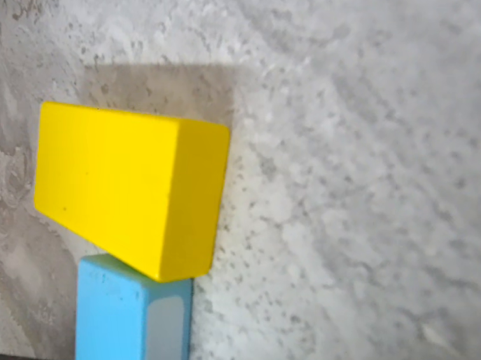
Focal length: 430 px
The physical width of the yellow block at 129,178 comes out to 28 mm.
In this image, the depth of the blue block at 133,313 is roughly 85 mm.
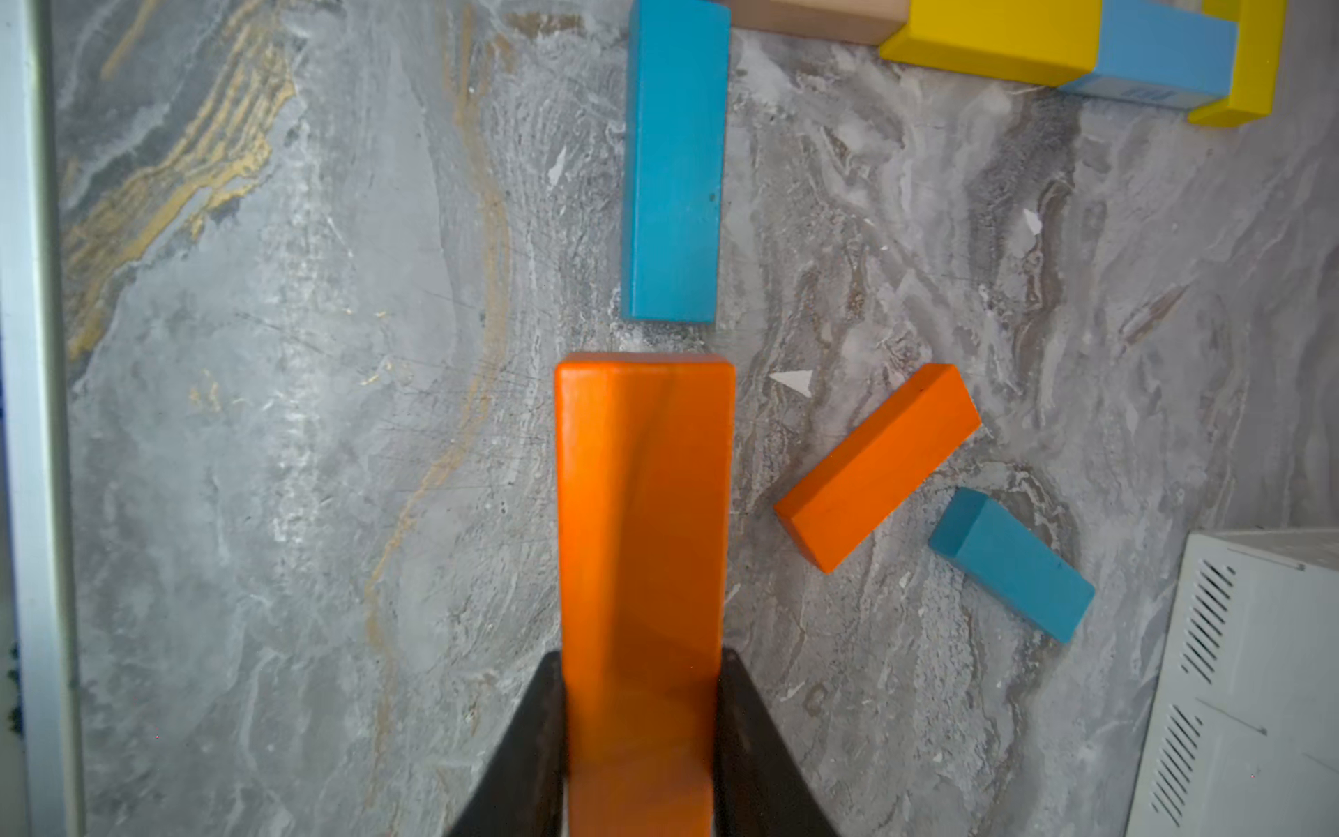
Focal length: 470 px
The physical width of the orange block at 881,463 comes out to 33 mm.
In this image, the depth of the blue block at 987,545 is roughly 203 mm.
